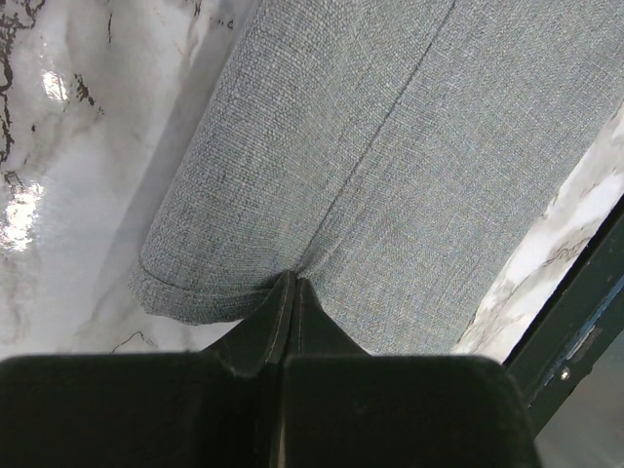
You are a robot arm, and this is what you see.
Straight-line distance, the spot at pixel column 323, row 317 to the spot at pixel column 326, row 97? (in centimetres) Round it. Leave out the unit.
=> 7
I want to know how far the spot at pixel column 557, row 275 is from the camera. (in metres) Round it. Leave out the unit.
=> 0.25
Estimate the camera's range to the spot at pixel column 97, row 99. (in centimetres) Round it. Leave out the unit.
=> 10
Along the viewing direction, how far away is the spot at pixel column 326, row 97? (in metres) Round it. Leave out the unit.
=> 0.12
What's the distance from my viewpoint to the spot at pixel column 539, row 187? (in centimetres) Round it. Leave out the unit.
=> 18
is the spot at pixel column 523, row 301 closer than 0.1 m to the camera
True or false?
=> false
